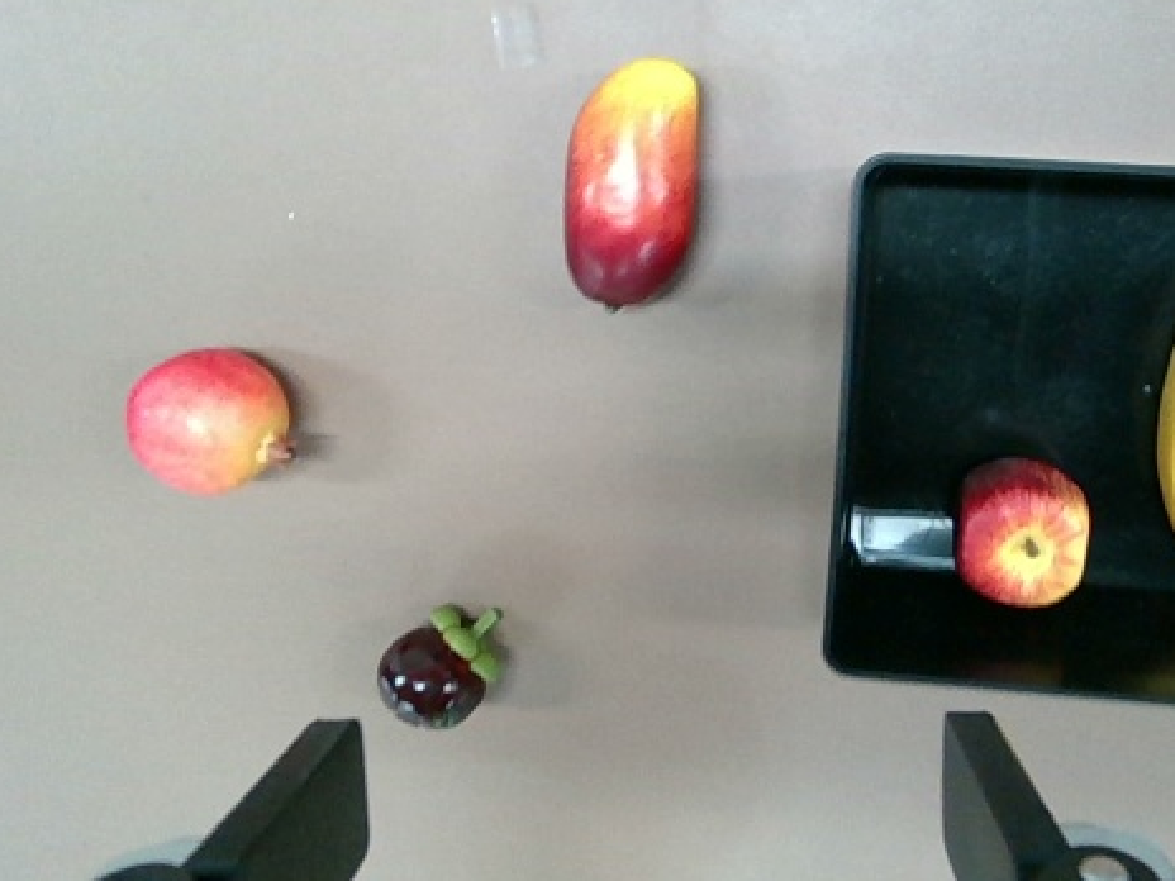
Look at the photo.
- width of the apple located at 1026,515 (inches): 2.5
